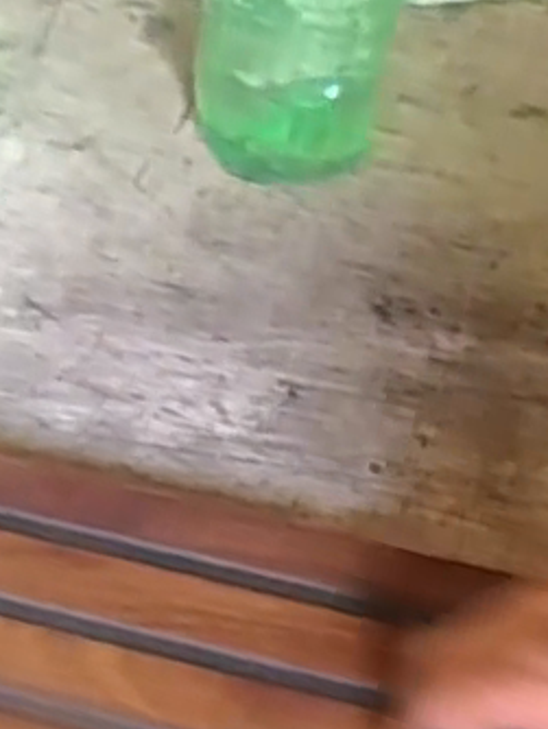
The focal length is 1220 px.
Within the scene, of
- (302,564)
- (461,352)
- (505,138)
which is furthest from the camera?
(505,138)

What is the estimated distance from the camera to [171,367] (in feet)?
1.67

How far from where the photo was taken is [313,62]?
0.49m

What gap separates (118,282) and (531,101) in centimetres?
22.3

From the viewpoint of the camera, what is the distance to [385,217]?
0.56 metres

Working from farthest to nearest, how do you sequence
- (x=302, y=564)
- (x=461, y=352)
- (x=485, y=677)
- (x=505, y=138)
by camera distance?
(x=505, y=138)
(x=461, y=352)
(x=302, y=564)
(x=485, y=677)

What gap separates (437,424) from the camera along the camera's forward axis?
0.49 meters

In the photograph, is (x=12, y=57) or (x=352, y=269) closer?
(x=352, y=269)

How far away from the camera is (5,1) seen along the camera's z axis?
2.094ft

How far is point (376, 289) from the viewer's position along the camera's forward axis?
0.53 meters

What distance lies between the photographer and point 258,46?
487 mm

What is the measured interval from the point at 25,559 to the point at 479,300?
0.22 metres

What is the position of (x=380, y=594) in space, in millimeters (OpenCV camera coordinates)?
(38, 82, 436)

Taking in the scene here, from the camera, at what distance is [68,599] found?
0.43 metres

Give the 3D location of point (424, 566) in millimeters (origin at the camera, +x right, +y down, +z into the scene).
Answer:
(54, 73, 445)

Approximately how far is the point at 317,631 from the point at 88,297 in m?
0.19

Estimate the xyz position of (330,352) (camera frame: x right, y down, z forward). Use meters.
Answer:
(0.024, -0.005, 0.514)

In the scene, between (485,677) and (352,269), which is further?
(352,269)

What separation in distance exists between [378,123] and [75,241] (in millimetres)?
159

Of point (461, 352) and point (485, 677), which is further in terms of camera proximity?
point (461, 352)

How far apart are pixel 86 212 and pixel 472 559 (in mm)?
236

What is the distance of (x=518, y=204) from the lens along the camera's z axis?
564 millimetres

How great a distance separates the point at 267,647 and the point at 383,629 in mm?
41
